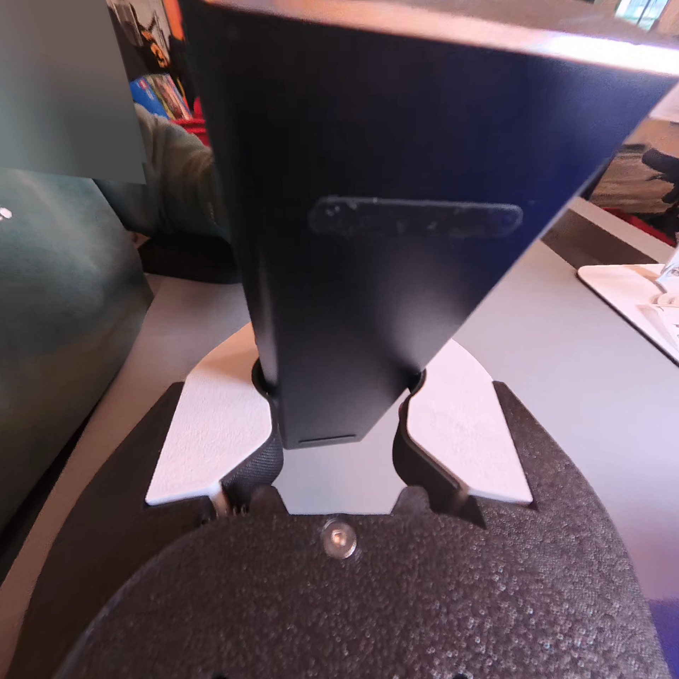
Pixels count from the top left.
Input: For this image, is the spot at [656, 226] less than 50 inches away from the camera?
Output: nope
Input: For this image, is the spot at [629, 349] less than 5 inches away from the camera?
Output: nope
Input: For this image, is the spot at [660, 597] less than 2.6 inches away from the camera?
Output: nope
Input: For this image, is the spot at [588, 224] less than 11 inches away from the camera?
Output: nope
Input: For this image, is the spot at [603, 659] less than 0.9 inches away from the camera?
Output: nope
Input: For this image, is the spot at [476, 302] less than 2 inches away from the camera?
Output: nope
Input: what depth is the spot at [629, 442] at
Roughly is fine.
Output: Looks like 9 inches.
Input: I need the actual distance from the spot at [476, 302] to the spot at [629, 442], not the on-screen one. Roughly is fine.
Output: Roughly 11 inches.
